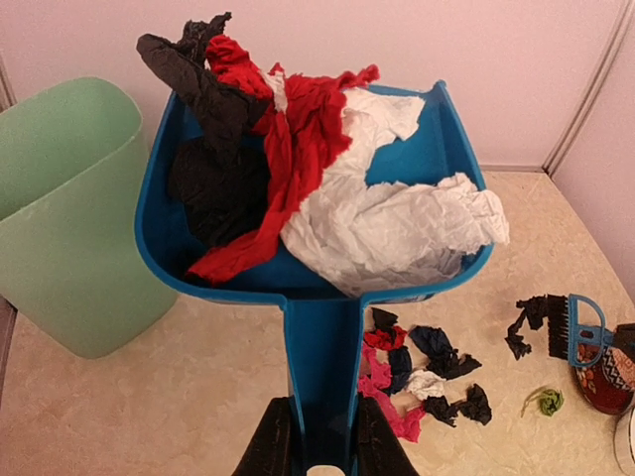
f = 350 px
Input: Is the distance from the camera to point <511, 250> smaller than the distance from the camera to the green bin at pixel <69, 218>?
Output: nope
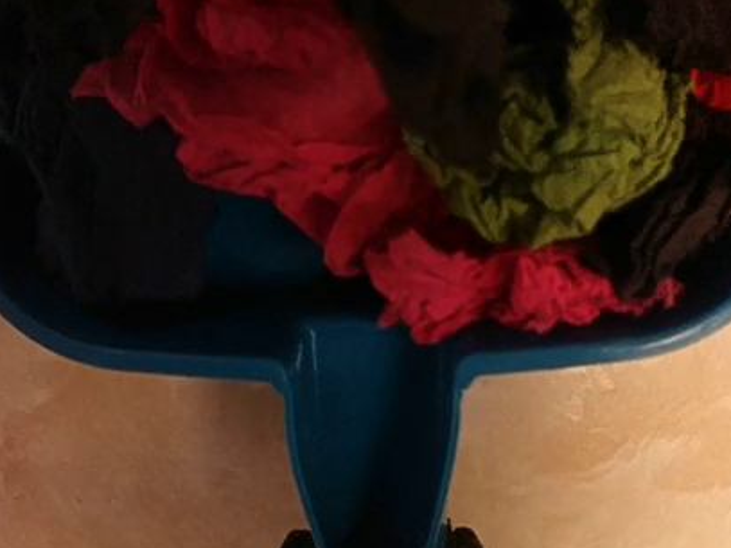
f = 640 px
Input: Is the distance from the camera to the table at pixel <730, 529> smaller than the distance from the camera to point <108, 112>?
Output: nope
